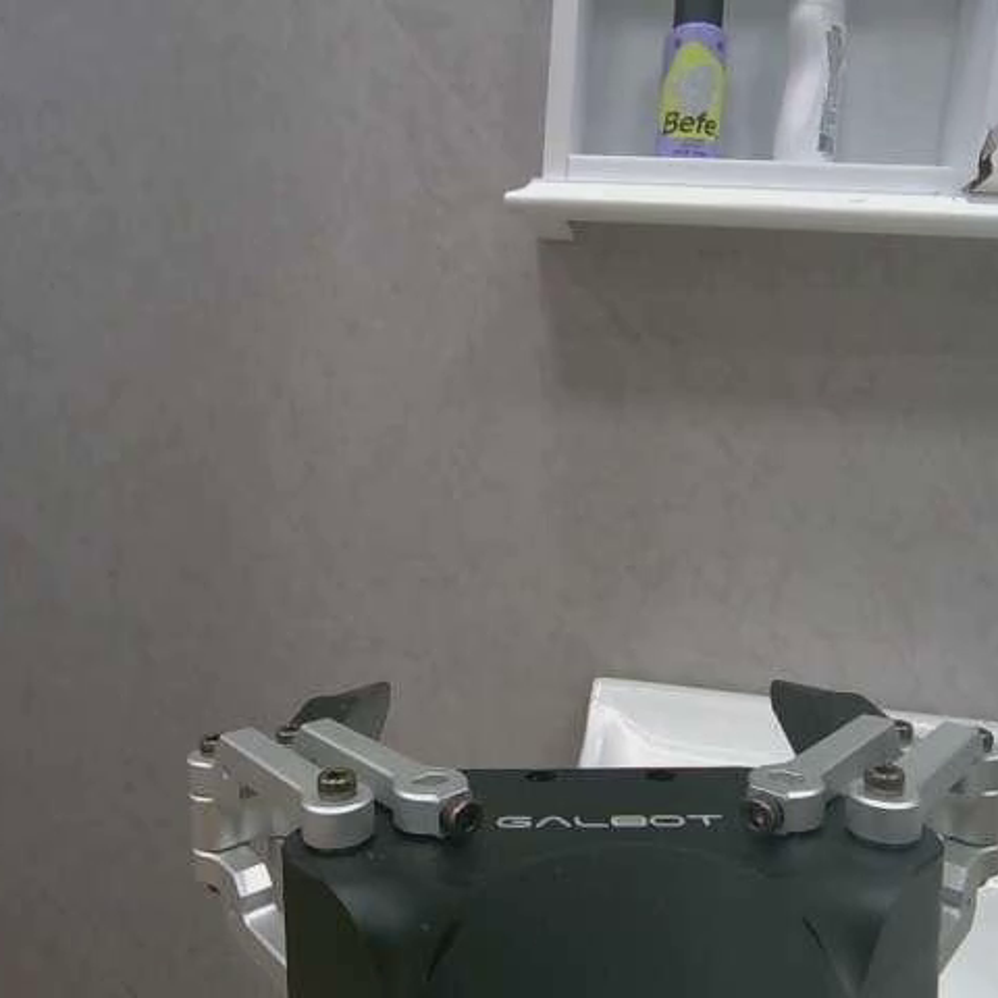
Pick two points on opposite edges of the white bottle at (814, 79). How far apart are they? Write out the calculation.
Actual span ~ 3.5 cm
Edges: (789, 77), (841, 82)
Span in the image = sqrt((841 - 789)**2 + (82 - 77)**2) = 52 px
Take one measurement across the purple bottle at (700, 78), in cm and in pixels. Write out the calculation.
Actual span ~ 4.2 cm
Edges: (663, 75), (725, 80)
Span in the image = sqrt((725 - 663)**2 + (80 - 75)**2) = 62 px
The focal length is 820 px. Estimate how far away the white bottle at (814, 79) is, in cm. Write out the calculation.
Depth = focal length * actual span / span in the image = 820 * 3.5 / 52 = 55.2 cm
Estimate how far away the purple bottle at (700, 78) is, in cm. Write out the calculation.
Depth = focal length * actual span / span in the image = 820 * 4.2 / 62 = 55.5 cm
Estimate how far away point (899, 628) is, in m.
0.656
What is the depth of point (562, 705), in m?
0.715
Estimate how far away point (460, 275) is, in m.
0.664
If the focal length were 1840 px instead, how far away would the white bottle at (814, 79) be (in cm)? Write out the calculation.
Depth = focal length * actual span / span in the image = 1840 * 3.5 / 52 = 123.8 cm
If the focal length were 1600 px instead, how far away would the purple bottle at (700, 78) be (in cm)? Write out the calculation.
Depth = focal length * actual span / span in the image = 1600 * 4.2 / 62 = 108.4 cm
